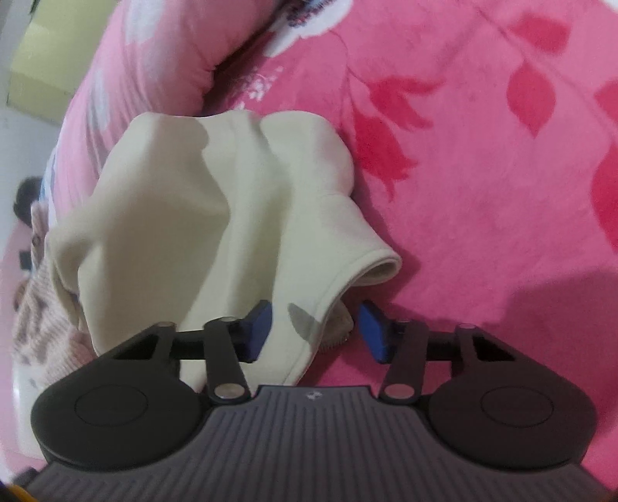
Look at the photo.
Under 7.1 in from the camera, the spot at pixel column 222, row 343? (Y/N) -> Y
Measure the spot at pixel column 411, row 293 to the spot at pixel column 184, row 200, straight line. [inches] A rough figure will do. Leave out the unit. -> 6
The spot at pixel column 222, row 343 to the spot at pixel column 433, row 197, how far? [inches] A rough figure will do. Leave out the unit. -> 5
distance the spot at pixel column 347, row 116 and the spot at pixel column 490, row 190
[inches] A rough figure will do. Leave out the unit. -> 5
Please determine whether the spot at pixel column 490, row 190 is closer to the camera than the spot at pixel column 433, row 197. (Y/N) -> Y
